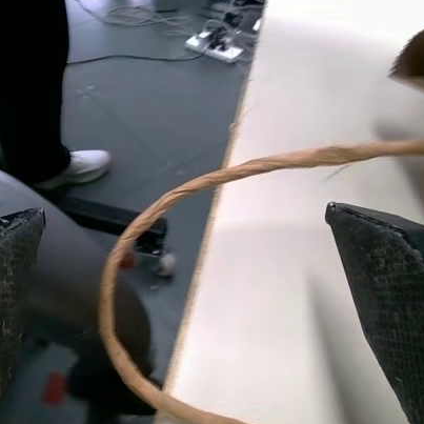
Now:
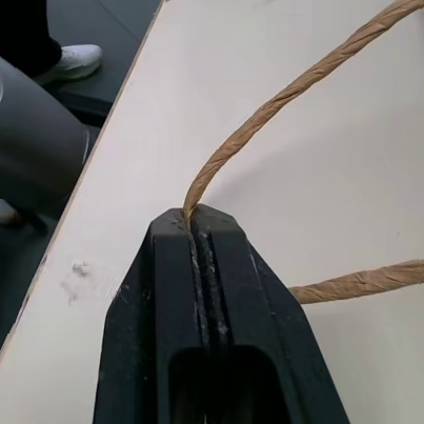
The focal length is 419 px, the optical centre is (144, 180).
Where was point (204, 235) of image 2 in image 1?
on the gripper
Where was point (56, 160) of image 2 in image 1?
[80, 291]
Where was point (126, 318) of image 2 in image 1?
on the gripper
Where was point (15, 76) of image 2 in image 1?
[43, 207]
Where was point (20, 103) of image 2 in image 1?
[47, 235]
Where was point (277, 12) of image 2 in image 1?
[333, 180]
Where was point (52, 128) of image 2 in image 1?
[77, 259]
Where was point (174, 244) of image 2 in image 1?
on the gripper
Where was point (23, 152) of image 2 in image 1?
[48, 285]
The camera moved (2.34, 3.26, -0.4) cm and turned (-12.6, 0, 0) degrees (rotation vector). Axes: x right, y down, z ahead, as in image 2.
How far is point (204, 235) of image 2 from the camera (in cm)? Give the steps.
Same point in image 1: it moves with the camera, so can't triangulate
Estimated depth ~ 7.7 cm
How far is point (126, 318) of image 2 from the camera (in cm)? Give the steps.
Same point in image 1: it moves with the camera, so can't triangulate
Estimated depth ~ 6.5 cm
